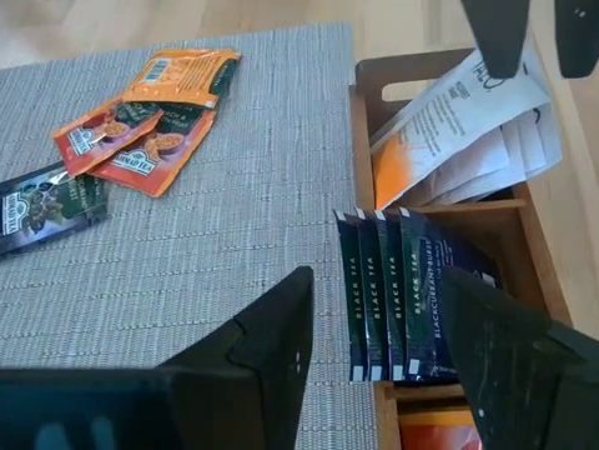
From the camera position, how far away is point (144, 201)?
0.275 m

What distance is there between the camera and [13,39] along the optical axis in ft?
1.298

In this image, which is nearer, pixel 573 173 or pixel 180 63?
pixel 573 173

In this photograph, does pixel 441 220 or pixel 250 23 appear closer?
pixel 441 220

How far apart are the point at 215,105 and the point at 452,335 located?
0.262 metres

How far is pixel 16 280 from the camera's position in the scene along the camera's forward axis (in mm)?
263

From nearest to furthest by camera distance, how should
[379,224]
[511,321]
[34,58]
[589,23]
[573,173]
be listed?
[511,321], [589,23], [379,224], [573,173], [34,58]

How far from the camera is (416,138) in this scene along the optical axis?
181 mm

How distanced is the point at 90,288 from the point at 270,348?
0.221 m

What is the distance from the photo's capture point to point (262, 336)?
0.222ft

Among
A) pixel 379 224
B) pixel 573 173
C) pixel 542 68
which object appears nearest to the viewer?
pixel 379 224

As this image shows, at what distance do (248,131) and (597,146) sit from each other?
0.740ft

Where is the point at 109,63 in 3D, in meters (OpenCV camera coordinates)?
(-0.160, -0.137, 0.353)

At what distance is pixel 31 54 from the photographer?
0.378 meters

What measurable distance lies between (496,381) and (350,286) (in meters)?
0.082

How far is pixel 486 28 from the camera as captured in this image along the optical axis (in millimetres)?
131

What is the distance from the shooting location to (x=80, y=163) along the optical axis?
29.3cm

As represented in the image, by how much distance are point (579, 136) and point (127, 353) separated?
296 mm

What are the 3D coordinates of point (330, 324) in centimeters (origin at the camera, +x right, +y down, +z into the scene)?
(1.7, 5.3, 21.3)

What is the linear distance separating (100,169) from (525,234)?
267 mm

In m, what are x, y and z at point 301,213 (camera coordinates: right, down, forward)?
(0.002, -0.007, 0.249)

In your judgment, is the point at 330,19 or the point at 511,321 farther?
the point at 330,19

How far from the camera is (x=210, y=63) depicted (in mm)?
320
